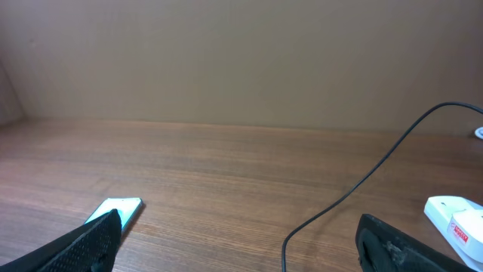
Operator: How far away is the phone at (128, 206) from the hand's fingertips?
[A] 13.1 centimetres
[B] 34.1 centimetres
[C] 55.0 centimetres
[D] 21.1 centimetres
Robot: B
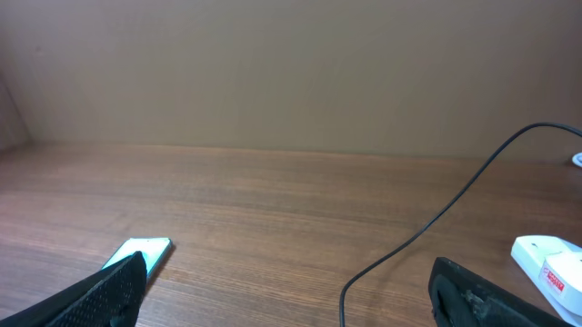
Operator: How far away is the phone at (155, 248) from the hand's fingertips?
[A] 34.1 centimetres
[B] 73.5 centimetres
Robot: A
